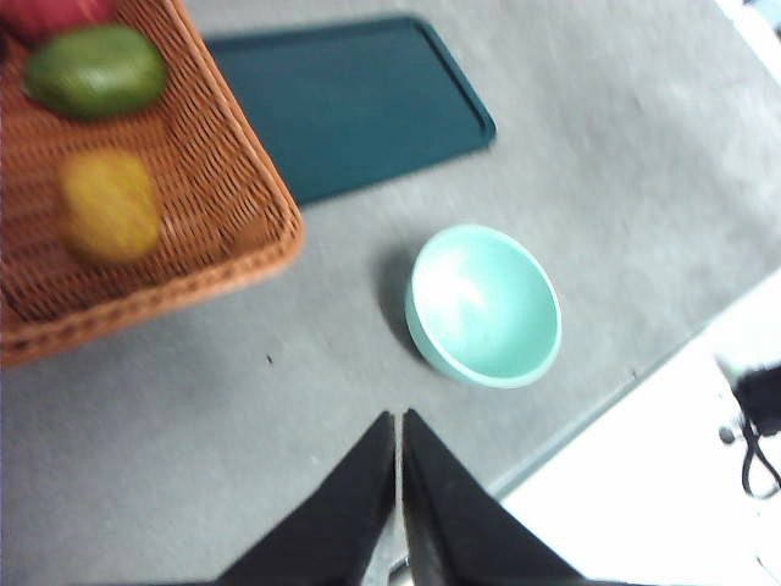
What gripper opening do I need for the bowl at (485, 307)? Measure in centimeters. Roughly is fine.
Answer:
I'd estimate 12cm.
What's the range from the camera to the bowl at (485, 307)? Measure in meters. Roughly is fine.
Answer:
It's 0.46m away.
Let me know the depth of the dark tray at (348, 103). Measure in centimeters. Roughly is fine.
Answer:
That's 48cm.
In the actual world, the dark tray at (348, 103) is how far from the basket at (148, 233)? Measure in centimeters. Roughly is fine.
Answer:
Around 23cm.
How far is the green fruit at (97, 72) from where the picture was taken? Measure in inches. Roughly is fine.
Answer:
Maybe 13in.
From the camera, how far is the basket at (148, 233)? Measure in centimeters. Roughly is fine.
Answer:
Somewhere near 32cm.
